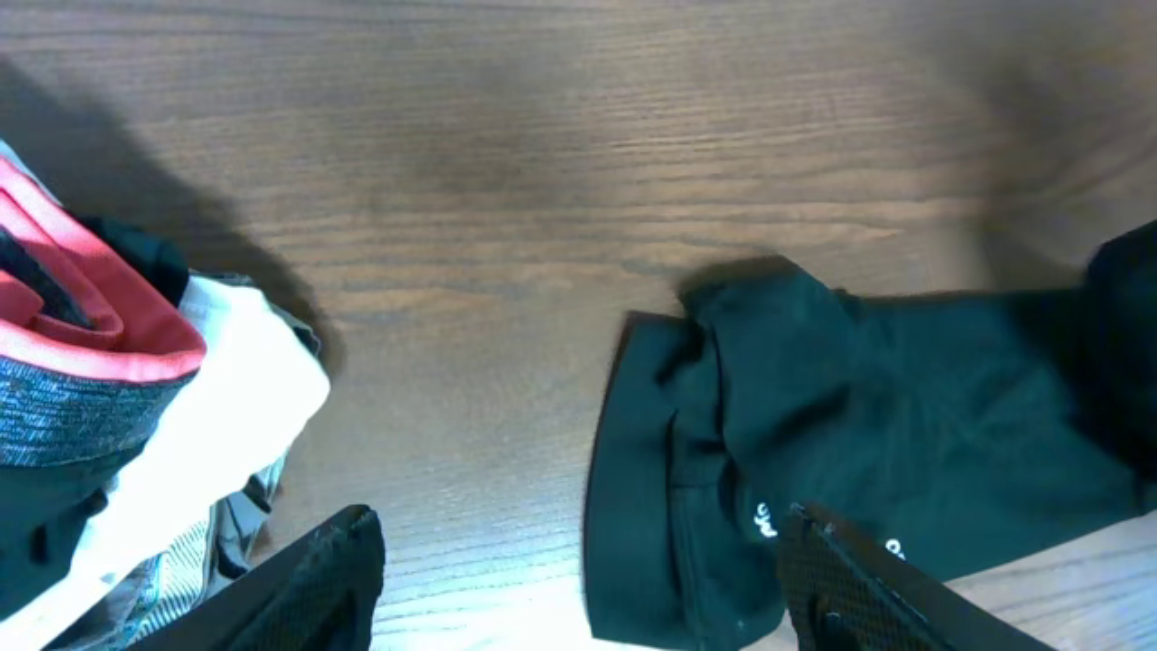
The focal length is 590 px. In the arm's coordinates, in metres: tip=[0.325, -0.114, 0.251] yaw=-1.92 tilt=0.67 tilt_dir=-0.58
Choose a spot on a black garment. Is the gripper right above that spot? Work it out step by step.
Black garment: at (946, 416)
Where the gripper would land: (499, 463)
Gap right in the picture ≈ 0.272 m
Gap up in the picture ≈ 0.031 m
Picture right, in the arm's axes = (cos(yaw), sin(yaw)) = (cos(-1.92), sin(-1.92)) = (-0.342, -0.940)
Picture up, in the arm's axes = (-sin(yaw), cos(yaw)) = (0.940, -0.342)
Move = gap right · picture right + gap up · picture up = 0.272 · (-0.342, -0.940) + 0.031 · (0.940, -0.342) = (-0.064, -0.266) m
Goal = tip + move = (0.325, -0.114) + (-0.064, -0.266) = (0.261, -0.380) m
Length of the move = √((-0.064)² + (-0.266)²) = 0.274 m
Lined up (within 0.02 m)? 0.274 ≥ 0.02, so no
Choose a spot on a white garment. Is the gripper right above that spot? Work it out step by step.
White garment: at (235, 416)
Where the gripper would land: (499, 463)
Gap right in the picture ≈ -0.122 m
Gap up in the picture ≈ 0.024 m
Picture right, in the arm's axes = (cos(yaw), sin(yaw)) = (cos(-1.92), sin(-1.92)) = (-0.342, -0.940)
Picture up, in the arm's axes = (-sin(yaw), cos(yaw)) = (0.940, -0.342)
Move = gap right · picture right + gap up · picture up = -0.122 · (-0.342, -0.940) + 0.024 · (0.940, -0.342) = (0.064, 0.106) m
Goal = tip + move = (0.325, -0.114) + (0.064, 0.106) = (0.389, -0.008) m
Length of the move = √(0.064² + 0.106²) = 0.124 m
Lined up (within 0.02 m)? 0.124 ≥ 0.02, so no
